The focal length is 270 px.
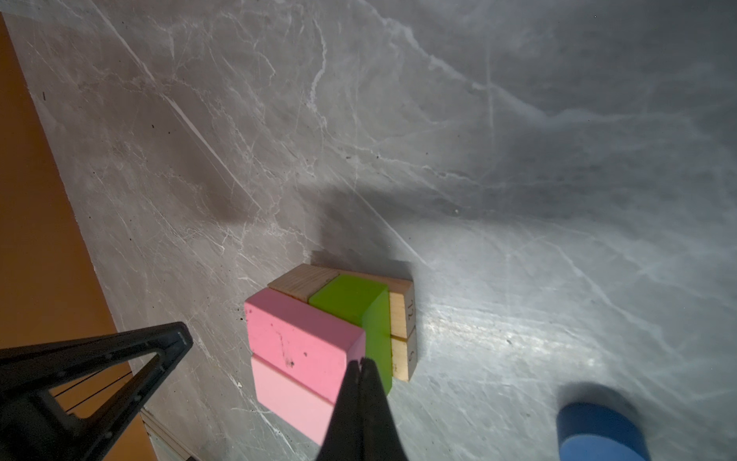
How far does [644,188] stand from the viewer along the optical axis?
93 mm

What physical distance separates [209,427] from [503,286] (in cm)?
44.7

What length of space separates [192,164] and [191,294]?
0.143 meters

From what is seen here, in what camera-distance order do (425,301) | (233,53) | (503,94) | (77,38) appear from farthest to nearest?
(77,38) > (233,53) > (425,301) > (503,94)

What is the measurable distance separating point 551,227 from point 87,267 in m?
0.692

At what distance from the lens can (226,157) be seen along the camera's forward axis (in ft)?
0.651

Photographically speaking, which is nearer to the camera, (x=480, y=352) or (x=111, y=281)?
(x=480, y=352)

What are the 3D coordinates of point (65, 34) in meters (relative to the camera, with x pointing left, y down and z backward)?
(0.341, -0.207, -0.282)

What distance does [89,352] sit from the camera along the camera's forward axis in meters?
0.122

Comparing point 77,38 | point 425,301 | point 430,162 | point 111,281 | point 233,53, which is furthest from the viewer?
point 111,281

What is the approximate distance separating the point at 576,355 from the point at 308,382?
116 millimetres

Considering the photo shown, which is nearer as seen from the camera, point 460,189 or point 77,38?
point 460,189

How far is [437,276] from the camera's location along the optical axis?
13.9cm

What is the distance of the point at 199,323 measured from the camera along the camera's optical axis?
0.983 feet

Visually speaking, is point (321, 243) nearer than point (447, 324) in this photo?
No

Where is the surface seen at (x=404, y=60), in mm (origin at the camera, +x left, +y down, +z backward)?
(-16, -72, -118)

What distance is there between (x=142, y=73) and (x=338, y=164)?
0.220m

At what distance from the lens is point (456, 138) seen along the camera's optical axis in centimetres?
11.7

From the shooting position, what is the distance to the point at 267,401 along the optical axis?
0.140 metres

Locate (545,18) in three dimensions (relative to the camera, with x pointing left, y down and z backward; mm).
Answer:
(-62, -70, -92)

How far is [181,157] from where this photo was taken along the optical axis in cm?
22.9

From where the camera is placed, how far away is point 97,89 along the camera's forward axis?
0.912ft

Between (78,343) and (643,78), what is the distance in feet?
0.825
